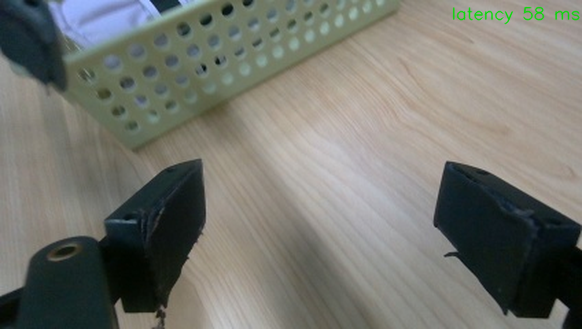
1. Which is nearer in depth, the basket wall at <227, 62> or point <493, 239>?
Point <493, 239>.
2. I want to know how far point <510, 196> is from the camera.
2.7 inches.
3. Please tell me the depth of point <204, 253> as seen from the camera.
6.8 inches.
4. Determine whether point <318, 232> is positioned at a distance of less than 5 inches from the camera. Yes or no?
No.
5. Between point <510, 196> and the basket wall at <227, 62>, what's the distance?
7.4 inches.
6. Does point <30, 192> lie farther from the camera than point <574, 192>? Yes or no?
Yes.
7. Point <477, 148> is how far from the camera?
7.4 inches.
